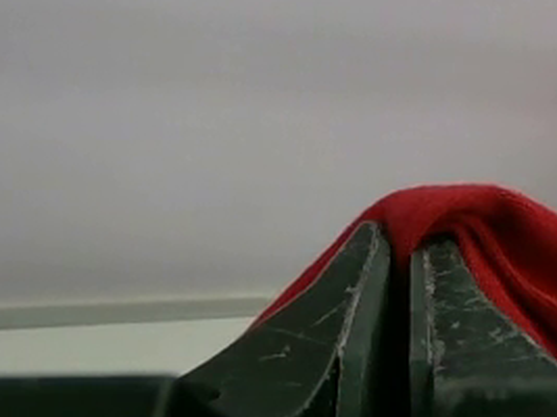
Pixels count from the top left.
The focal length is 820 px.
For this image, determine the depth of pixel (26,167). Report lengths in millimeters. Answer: 699 millimetres.
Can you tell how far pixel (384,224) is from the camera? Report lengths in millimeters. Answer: 142 millimetres.
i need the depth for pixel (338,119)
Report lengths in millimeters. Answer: 732 millimetres.
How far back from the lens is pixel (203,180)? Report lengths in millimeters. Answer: 743 millimetres.
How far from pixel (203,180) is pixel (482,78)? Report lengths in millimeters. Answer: 269 millimetres.
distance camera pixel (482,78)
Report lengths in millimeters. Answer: 733 millimetres.
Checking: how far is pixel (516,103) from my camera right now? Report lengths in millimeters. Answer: 762 millimetres.
